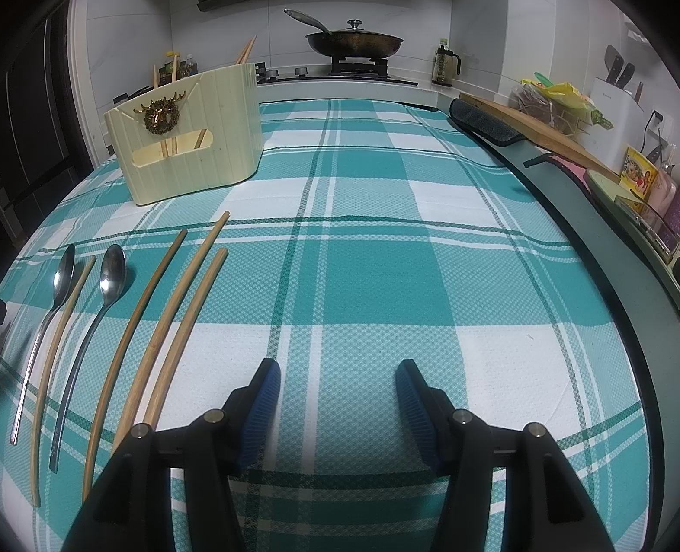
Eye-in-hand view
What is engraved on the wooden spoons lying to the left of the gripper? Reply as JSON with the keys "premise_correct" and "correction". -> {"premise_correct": false, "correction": "The spoons lying on the left are metal, not wooden."}
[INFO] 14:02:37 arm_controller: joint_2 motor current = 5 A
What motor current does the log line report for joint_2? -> The log reports a motor current of 5 A for joint_2.
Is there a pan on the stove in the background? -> Yes, there is
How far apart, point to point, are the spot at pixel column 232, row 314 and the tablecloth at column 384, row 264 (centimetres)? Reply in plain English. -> The Euclidean distance from the spot at pixel column 232, row 314 to the tablecloth at column 384, row 264 measures 9.9 cm.
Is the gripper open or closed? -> It is open
